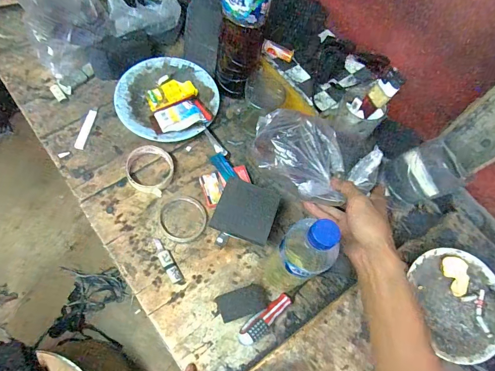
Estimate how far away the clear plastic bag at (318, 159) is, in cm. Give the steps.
Edge pixels: (251, 143), (377, 178)
Actual size ≈ 18.4 cm
Size in pixels = √((377 − 251)² + (178 − 143)²) = 131 px
Focal length ≈ 330 px
Depth = focal length × actual size / size in pixels = 330 × 18.4 / 131 = 46.4 cm
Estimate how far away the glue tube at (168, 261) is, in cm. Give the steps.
Edge pixels: (154, 238), (179, 284)
Actual size ≈ 8.7 cm
Size in pixels = √((179 − 154)² + (284 − 238)²) = 52 px
Depth = focal length × actual size / size in pixels = 330 × 8.7 / 52 = 55.2 cm
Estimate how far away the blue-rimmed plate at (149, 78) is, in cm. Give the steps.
Edge pixels: (113, 99), (220, 99)
Actual size ≈ 20.9 cm
Size in pixels = 220 − 113 = 107 px
Depth = focal length × actual size / size in pixels = 330 × 20.9 / 107 = 64.5 cm
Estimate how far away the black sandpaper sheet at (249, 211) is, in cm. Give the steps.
Edge pixels: (218, 201), (274, 222)
Actual size ≈ 9.5 cm
Size in pixels = √((274 − 218)² + (222 − 201)²) = 60 px
Depth = focal length × actual size / size in pixels = 330 × 9.5 / 60 = 52.2 cm
